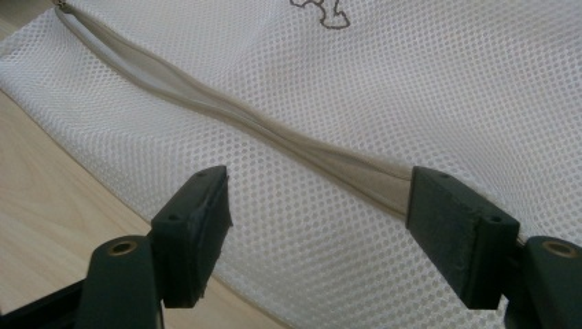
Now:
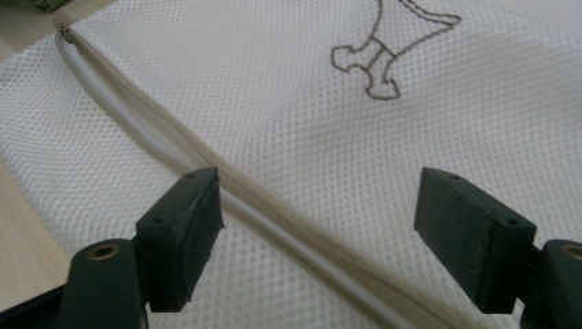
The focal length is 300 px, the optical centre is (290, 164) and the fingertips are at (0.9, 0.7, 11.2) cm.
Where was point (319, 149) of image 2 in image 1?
[288, 72]
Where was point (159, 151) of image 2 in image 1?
[156, 88]
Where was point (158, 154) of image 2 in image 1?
[155, 90]
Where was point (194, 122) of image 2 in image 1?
[182, 62]
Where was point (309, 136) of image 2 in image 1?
[278, 61]
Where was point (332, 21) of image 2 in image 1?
out of view
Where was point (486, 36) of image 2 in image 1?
out of view
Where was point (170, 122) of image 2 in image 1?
[163, 65]
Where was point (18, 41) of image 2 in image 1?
[18, 18]
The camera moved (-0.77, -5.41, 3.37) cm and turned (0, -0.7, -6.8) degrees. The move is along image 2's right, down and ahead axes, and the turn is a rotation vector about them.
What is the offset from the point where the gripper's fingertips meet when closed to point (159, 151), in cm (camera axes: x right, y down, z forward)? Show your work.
Match in image 1: (156, 88)
Lens distortion: small
Corrected for the turn = (156, 88) rotated by (0, 0.7, 6.8) degrees = (170, 73)
Disparity in y = 73 - 151 = -78 px
Pixels from centre = 73 - 164 = -91 px
Depth = (focal length * move down - pixels from centre * move ahead) / disparity = (300 * (-5.41) - (-91) * 3.37) / (-78) = (-1623 - (-306.67)) / (-78) = -1316.33 / (-78) = 16.9 cm
Right of the camera = (x - centre x) * depth / focal length = (159 - 290) * 16.9 / 300 = -7.4 cm
Down from the camera = (y - centre y) * depth / focal length = (151 - 164) * 16.9 / 300 = -0.7 cm
From the fingertips = (right, down, depth) - fingertips = (-7.4, -0.7, 16.9) - (0.9, 0.7, 11.2) = (-8.3, -1.4, 5.7) cm
Between the fingers? no
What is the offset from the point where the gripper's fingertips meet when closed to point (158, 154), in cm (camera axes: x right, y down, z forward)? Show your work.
Match in image 1: (155, 90)
Lens distortion: small
Corrected for the turn = (155, 90) rotated by (0, 0.7, 6.8) degrees = (169, 75)
Disparity in y = 75 - 154 = -79 px
Pixels from centre = 75 - 164 = -89 px
Depth = (focal length * move down - pixels from centre * move ahead) / disparity = (300 * (-5.41) - (-89) * 3.37) / (-79) = (-1623 - (-299.93)) / (-79) = -1323.07 / (-79) = 16.7 cm
Right of the camera = (x - centre x) * depth / focal length = (158 - 290) * 16.7 / 300 = -7.3 cm
Down from the camera = (y - centre y) * depth / focal length = (154 - 164) * 16.7 / 300 = -0.6 cm
From the fingertips = (right, down, depth) - fingertips = (-7.3, -0.6, 16.7) - (0.9, 0.7, 11.2) = (-8.2, -1.3, 5.5) cm
Between the fingers? no
